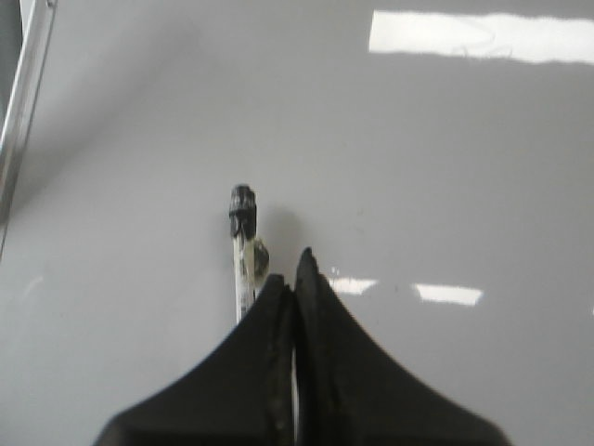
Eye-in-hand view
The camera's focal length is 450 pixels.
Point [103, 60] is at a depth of forty-three centimetres.
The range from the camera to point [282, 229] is thirty-nine centimetres.
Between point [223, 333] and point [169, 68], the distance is twenty-four centimetres.
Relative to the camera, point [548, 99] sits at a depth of forty-one centimetres.
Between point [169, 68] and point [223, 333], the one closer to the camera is point [223, 333].
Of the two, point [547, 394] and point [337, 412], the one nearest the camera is point [337, 412].
